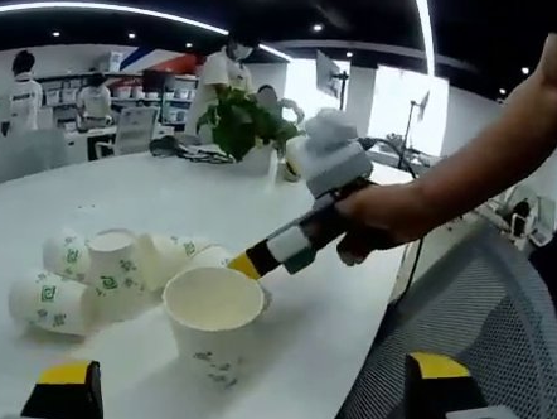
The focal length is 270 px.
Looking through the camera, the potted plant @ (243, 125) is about 81.9 centimeters away.
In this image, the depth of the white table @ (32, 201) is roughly 48.8 centimeters.
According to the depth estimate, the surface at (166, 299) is 17.4 centimeters from the camera.
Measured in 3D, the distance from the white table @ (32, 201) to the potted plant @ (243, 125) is 67.7 centimeters.
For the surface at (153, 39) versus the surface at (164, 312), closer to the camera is the surface at (164, 312).
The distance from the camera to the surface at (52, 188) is 59.2 centimeters.
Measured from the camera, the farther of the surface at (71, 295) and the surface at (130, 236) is the surface at (130, 236).
